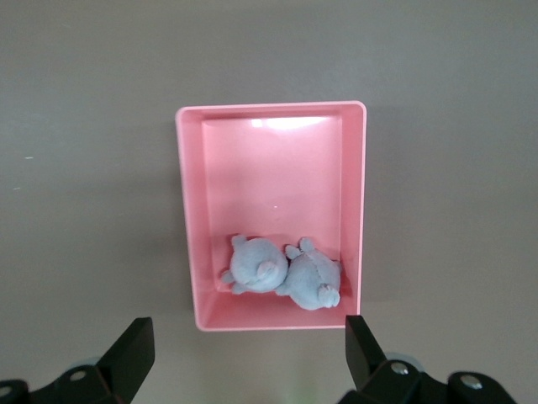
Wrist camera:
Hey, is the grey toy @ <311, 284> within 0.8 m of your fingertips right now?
yes
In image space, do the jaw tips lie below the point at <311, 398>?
no
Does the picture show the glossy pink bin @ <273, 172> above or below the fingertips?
above
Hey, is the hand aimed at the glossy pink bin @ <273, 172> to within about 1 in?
no
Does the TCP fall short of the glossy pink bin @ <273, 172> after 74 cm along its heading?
no
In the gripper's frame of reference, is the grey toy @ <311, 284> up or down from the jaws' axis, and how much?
down by 0.100 m
